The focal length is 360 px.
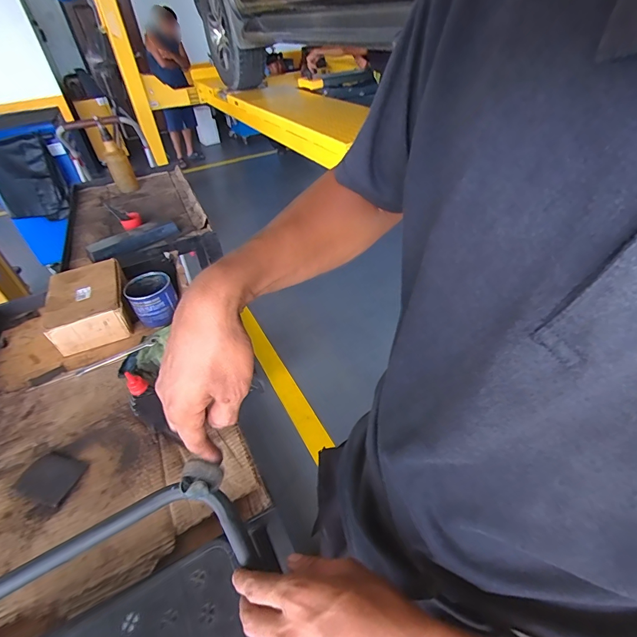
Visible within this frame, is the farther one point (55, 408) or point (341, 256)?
point (55, 408)

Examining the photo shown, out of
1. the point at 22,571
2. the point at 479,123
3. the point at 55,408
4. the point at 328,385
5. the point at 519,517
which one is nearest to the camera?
the point at 479,123

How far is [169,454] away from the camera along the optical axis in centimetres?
60.0

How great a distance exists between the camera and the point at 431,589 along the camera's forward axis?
29.3 cm

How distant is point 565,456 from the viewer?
198 mm

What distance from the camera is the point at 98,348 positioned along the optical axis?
2.681ft

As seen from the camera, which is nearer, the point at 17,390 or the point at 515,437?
the point at 515,437

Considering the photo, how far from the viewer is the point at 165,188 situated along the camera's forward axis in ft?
5.157

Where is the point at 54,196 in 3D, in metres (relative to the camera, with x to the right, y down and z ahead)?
(-1.539, -0.712, 2.092)

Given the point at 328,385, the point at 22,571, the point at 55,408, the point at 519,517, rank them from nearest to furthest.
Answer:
1. the point at 519,517
2. the point at 22,571
3. the point at 55,408
4. the point at 328,385

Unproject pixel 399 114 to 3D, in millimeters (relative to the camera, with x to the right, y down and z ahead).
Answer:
(66, -165, 291)

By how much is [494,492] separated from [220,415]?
8.68 inches

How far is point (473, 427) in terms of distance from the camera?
22.1 centimetres

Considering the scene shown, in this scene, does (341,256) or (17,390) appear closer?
(341,256)

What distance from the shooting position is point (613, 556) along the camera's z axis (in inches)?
7.52

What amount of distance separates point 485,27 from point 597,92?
88 millimetres

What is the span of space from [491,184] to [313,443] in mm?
1501

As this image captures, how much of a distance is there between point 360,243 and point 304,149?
1862 millimetres

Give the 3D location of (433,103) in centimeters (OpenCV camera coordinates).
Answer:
(7.5, -14.0, 23.4)

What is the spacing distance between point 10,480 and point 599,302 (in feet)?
2.642

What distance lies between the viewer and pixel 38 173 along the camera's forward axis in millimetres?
1995

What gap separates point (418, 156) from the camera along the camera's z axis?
10.09 inches

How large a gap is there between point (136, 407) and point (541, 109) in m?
0.617
